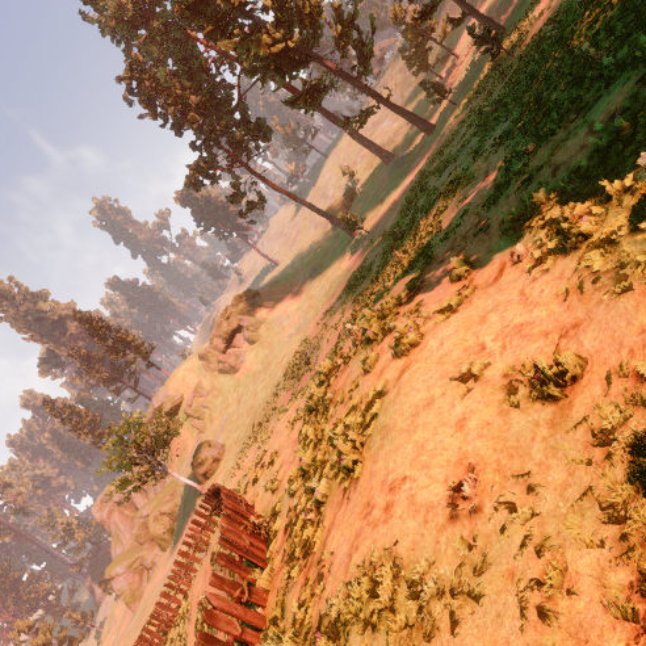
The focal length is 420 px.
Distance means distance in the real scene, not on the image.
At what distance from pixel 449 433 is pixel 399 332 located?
3.47 m

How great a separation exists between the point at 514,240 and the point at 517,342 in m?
3.79

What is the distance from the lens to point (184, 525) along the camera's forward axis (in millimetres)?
41866

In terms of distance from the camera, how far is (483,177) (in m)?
16.0

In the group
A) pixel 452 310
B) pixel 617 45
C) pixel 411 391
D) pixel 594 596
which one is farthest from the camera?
pixel 617 45

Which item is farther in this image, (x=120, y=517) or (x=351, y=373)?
(x=120, y=517)

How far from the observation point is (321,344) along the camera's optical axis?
105 feet

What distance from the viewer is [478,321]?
7.72m

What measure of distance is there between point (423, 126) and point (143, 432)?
3811 cm

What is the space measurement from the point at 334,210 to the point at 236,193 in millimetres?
16639

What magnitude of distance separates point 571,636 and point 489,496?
148 cm

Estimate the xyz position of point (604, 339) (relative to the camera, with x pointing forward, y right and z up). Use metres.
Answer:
(5.11, 3.39, -0.19)

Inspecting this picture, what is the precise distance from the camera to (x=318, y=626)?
5.73 meters

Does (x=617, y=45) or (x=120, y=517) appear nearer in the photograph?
(x=617, y=45)

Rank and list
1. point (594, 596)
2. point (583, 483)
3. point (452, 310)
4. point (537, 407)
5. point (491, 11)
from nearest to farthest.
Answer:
point (594, 596), point (583, 483), point (537, 407), point (452, 310), point (491, 11)

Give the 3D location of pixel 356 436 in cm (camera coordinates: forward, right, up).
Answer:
(737, 58, -194)

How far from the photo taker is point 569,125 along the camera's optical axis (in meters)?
10.7

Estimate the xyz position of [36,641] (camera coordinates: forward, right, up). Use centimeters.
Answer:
(5453, -3596, -3972)

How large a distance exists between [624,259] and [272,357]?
136 feet

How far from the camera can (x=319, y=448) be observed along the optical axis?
10009mm

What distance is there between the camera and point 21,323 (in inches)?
3085

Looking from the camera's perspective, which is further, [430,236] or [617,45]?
[430,236]

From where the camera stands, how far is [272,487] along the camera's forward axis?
42.0 ft
